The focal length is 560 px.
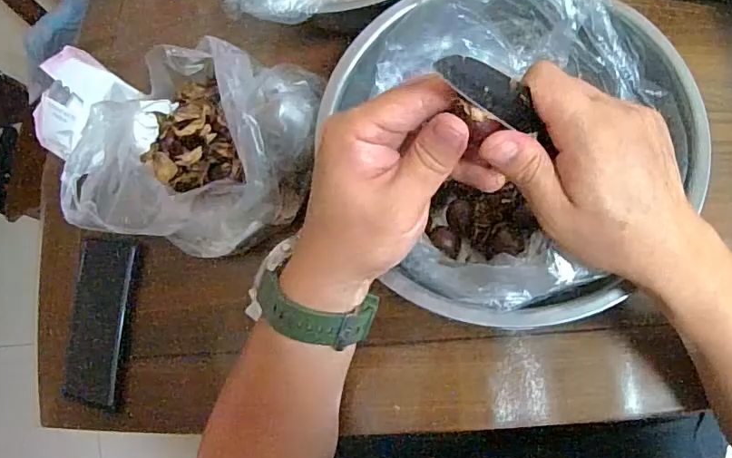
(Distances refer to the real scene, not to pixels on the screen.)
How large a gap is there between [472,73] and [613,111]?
0.239 feet

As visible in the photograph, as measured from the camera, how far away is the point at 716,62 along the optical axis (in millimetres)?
402

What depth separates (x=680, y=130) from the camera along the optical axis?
1.084 feet

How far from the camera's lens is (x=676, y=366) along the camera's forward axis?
36.9 centimetres

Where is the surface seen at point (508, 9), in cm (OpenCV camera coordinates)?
(10.3, -17.3, 39.9)

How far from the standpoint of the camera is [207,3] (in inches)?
23.15

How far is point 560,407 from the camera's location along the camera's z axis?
0.377m

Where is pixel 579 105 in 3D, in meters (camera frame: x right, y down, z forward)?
(0.097, -0.060, 0.243)

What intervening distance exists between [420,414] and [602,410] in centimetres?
13.9

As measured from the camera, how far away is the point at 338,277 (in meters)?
0.292

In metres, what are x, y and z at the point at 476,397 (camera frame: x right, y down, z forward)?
(0.080, 0.123, 0.390)

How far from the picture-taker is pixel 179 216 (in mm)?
374

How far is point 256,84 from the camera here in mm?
404

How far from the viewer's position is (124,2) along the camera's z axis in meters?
0.626
